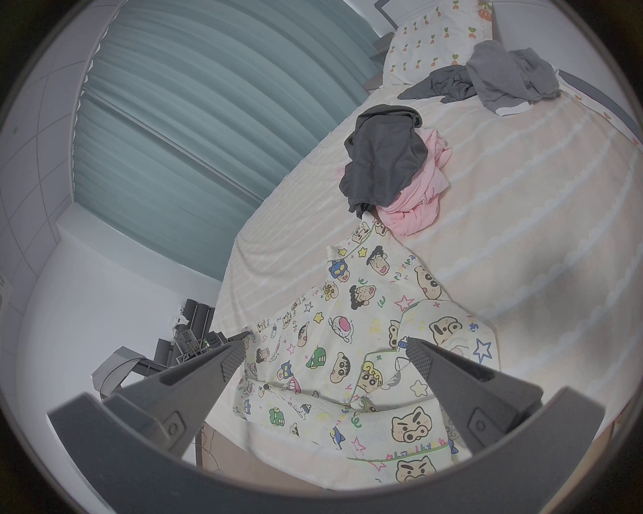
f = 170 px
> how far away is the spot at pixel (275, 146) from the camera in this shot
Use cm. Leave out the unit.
123.2
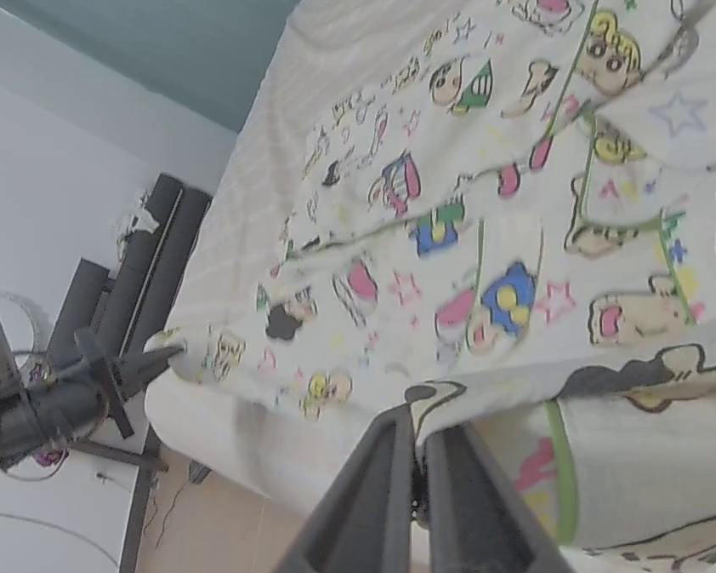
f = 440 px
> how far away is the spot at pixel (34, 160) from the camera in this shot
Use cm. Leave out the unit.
204.9
